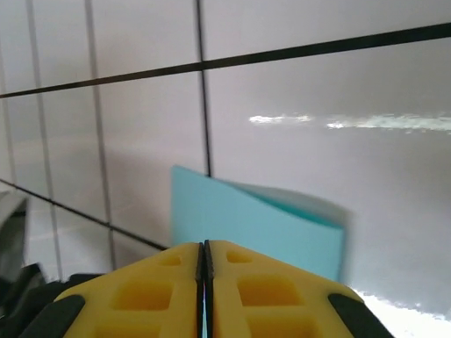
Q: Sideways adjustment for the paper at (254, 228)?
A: right: 2.3 centimetres
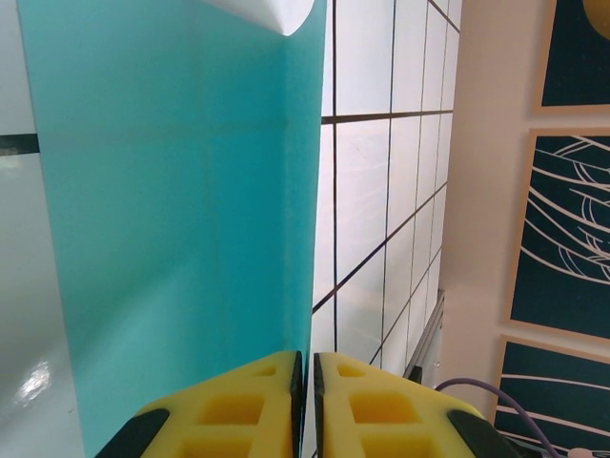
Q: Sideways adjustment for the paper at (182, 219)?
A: left: 3.9 centimetres
